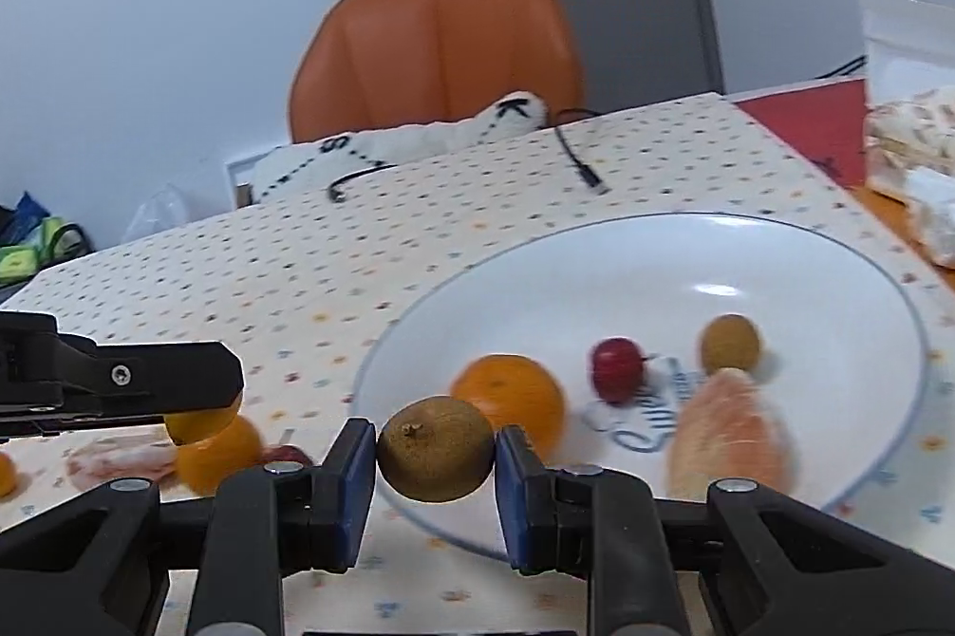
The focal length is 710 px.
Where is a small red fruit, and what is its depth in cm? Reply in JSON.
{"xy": [617, 367], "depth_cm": 26.0}
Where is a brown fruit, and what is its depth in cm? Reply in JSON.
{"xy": [438, 444], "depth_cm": 12.8}
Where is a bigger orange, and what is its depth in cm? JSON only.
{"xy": [512, 388], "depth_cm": 23.6}
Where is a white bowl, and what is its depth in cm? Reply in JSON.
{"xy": [844, 342], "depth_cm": 23.3}
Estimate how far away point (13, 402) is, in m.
0.122
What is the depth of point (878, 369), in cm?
20.6
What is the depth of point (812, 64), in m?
1.272
